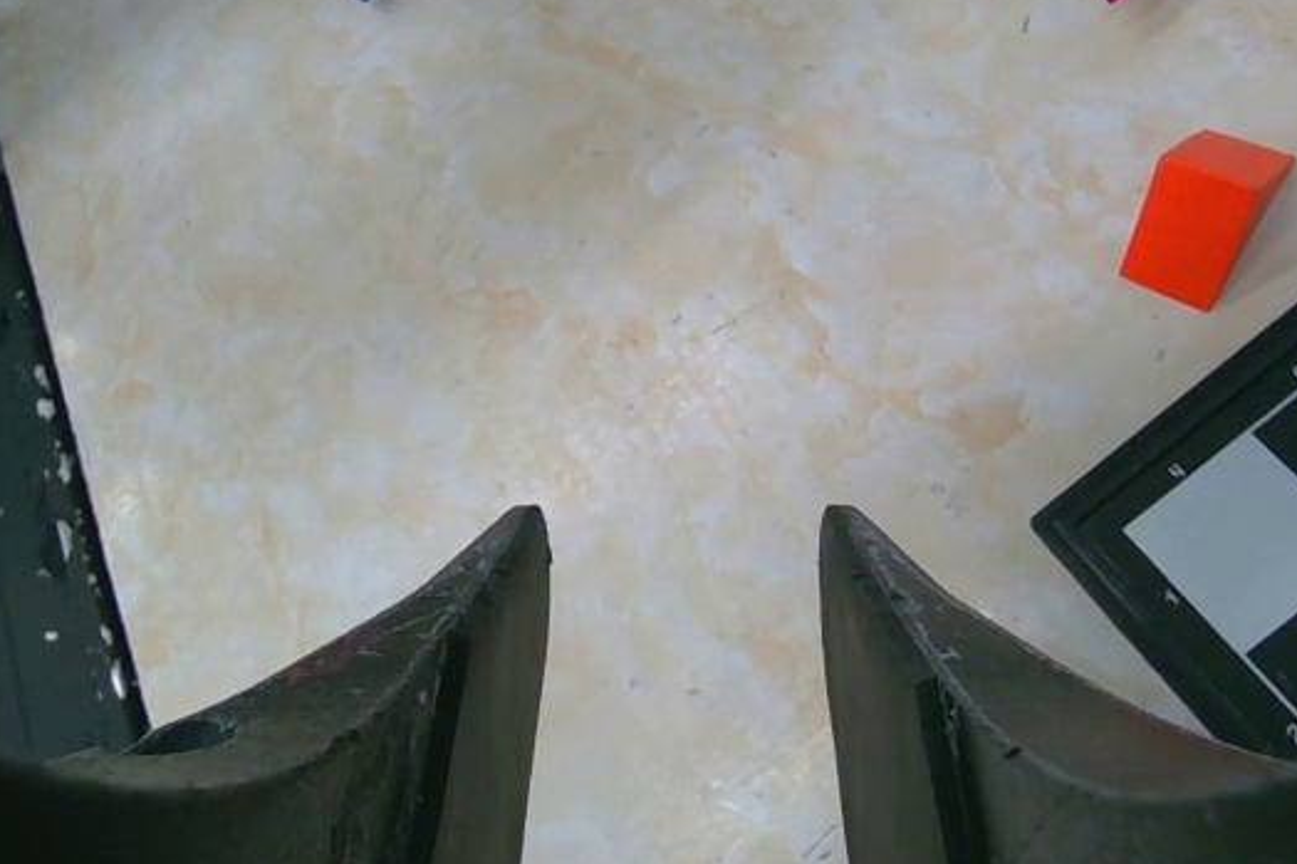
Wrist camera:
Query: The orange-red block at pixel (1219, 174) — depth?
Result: About 261 mm.
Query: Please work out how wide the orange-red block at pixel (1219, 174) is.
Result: My estimate is 27 mm.
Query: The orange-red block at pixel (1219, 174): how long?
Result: Best guess, 44 mm.
